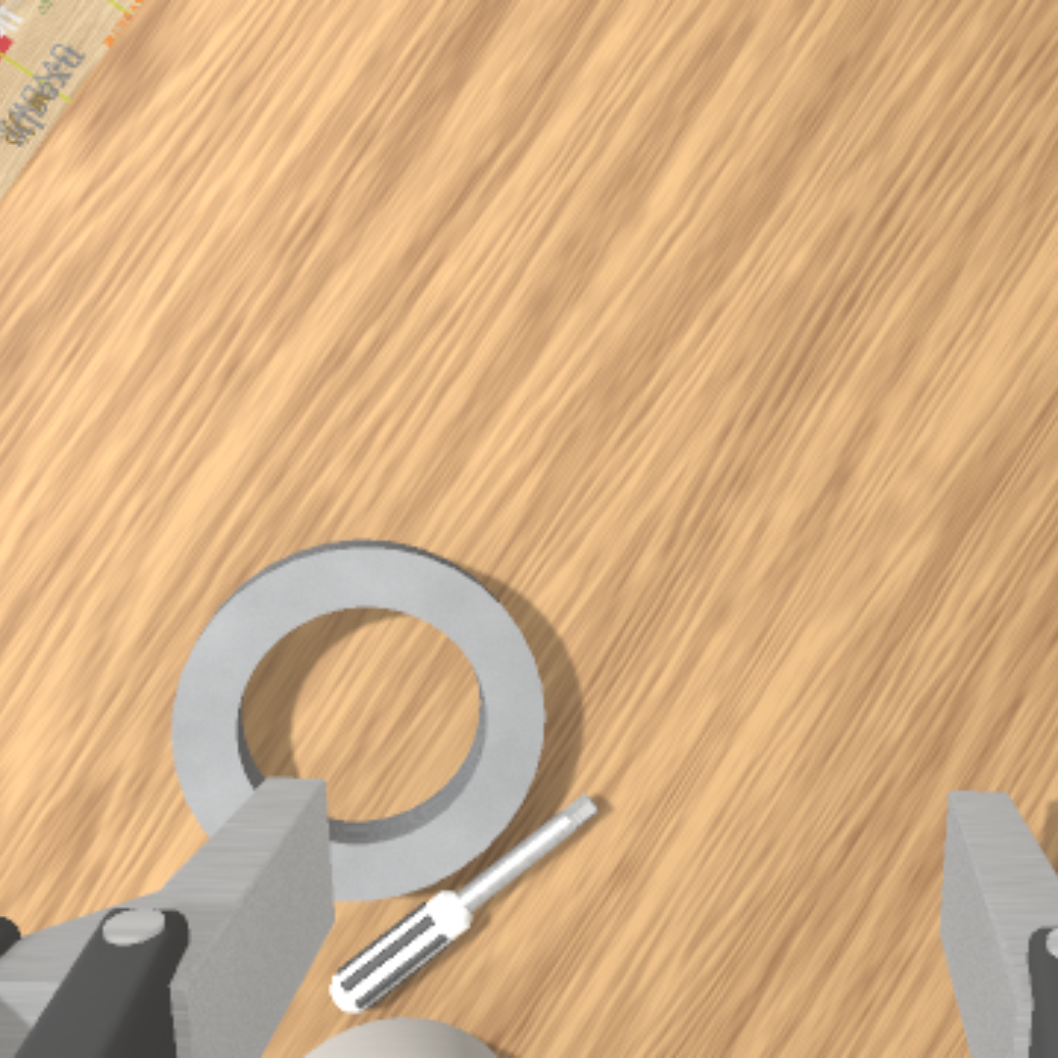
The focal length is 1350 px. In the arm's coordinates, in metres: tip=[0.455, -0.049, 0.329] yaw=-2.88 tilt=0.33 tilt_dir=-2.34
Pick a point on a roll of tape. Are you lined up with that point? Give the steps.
Roll of tape: at (368, 580)
Going straight down, the gripper lands at: (438, 540)
Gap right in the image ≈ -0.022 m
Gap up in the image ≈ -0.010 m
Image right, in the arm's axes = (cos(yaw), sin(yaw)) = (cos(-2.88), sin(-2.88)) = (-0.966, -0.259)
Image up, in the arm's axes = (-sin(yaw), cos(yaw)) = (0.259, -0.966)
Move = gap right * image right + gap up * image up = -0.022 * (-0.966, -0.259) + (-0.010) * (0.259, -0.966) = (0.019, 0.015) m
Target = tip + move = (0.455, -0.049) + (0.019, 0.015) = (0.474, -0.034) m
Length of the move = sqrt(0.019^2 + 0.015^2) = 0.024 m
Lined up (within 0.02 m)? 0.024 >= 0.02, so no
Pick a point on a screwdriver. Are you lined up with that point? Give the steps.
Screwdriver: at (442, 918)
Going straight down, the gripper lands at: (438, 540)
Gap right in the image ≈ 0.000 m
Gap up in the image ≈ -0.123 m
Image right, in the arm's axes = (cos(yaw), sin(yaw)) = (cos(-2.88), sin(-2.88)) = (-0.966, -0.259)
Image up, in the arm's axes = (-sin(yaw), cos(yaw)) = (0.259, -0.966)
Move = gap right * image right + gap up * image up = 0.000 * (-0.966, -0.259) + (-0.123) * (0.259, -0.966) = (-0.032, 0.119) m
Target = tip + move = (0.455, -0.049) + (-0.032, 0.119) = (0.423, 0.070) m
Length of the move = sqrt((-0.032)^2 + 0.119^2) = 0.123 m
Lined up (within 0.02 m)? 0.123 >= 0.02, so no
